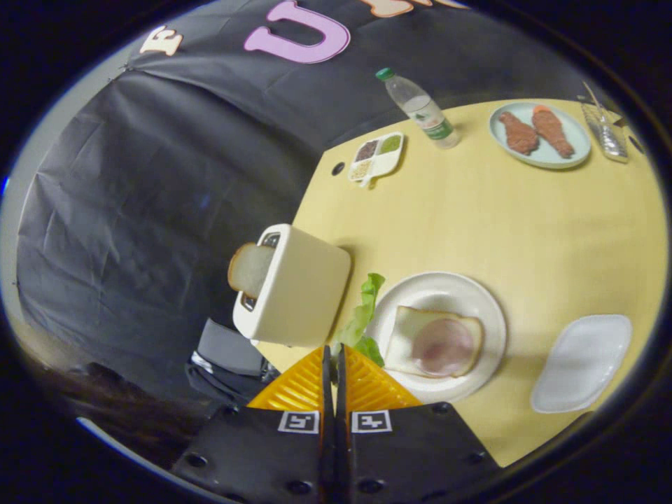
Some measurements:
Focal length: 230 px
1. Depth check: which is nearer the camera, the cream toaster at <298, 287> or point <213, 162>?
The cream toaster at <298, 287>.
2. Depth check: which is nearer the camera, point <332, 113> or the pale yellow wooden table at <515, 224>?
The pale yellow wooden table at <515, 224>.
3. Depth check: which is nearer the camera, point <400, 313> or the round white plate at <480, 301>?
The round white plate at <480, 301>.
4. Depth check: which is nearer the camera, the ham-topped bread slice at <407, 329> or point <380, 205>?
The ham-topped bread slice at <407, 329>.
